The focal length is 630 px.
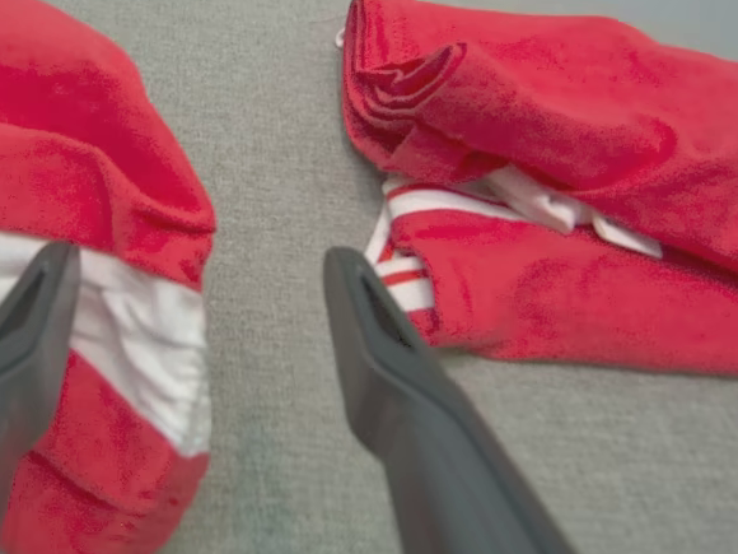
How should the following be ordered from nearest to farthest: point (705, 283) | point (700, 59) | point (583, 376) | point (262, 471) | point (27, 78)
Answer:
1. point (27, 78)
2. point (262, 471)
3. point (583, 376)
4. point (705, 283)
5. point (700, 59)

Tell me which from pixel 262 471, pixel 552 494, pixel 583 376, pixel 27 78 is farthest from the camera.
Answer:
pixel 583 376

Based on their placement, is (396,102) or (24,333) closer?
(24,333)

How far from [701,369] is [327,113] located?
133 millimetres

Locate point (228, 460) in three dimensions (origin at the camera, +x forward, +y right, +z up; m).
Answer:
(0.133, -0.030, -0.039)

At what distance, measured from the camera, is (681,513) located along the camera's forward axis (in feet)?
0.540

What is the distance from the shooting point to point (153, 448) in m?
0.095

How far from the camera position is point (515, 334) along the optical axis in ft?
0.563

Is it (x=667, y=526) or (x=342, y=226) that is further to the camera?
(x=342, y=226)

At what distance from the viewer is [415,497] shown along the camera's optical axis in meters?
0.079

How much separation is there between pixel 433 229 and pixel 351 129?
54 mm

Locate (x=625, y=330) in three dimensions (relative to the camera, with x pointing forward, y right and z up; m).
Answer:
(0.183, 0.064, -0.013)

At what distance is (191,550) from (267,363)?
1.77 inches

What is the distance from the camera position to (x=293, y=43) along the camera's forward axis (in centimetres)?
25.4

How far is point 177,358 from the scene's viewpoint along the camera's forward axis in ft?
0.323

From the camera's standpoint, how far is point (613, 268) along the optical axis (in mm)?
187

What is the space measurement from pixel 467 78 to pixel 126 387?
4.39 inches

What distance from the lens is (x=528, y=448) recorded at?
0.530 feet

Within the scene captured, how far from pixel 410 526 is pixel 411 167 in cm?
12.1

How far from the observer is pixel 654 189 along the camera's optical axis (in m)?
0.188

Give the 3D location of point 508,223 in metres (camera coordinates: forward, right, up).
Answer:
(0.190, 0.038, 0.016)

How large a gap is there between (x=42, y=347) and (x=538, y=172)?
5.76 inches
